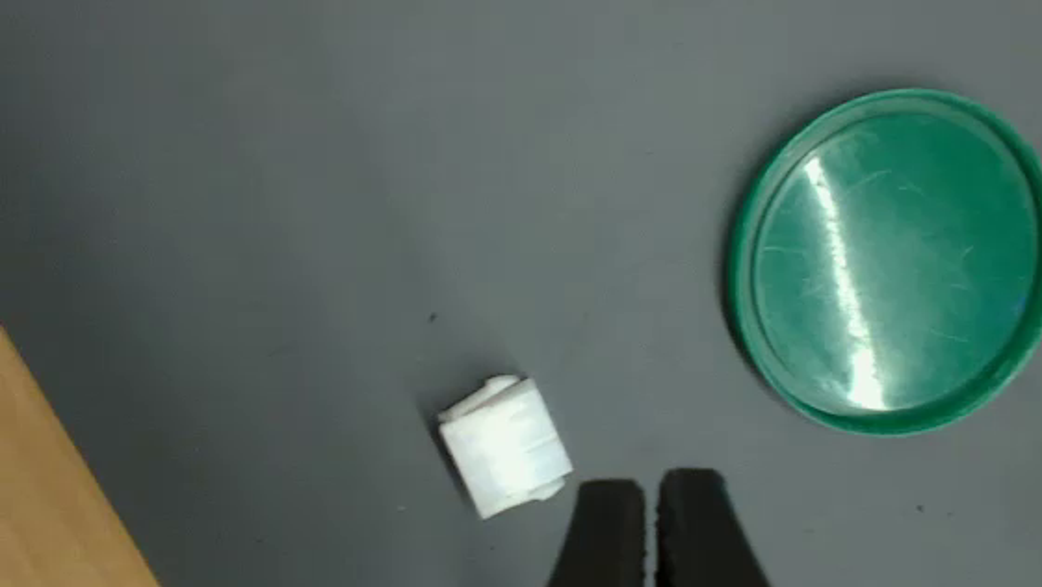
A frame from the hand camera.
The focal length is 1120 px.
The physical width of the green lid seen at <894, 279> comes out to 3.4 inches.
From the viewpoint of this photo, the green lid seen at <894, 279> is 11.1 inches away.
